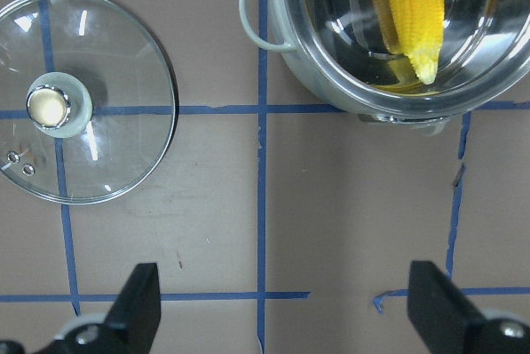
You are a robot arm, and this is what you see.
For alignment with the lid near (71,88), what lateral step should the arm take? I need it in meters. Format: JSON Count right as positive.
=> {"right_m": -0.209}
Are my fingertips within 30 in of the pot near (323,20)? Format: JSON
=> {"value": true}
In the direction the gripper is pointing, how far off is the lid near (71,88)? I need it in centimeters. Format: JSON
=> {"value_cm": 29.1}
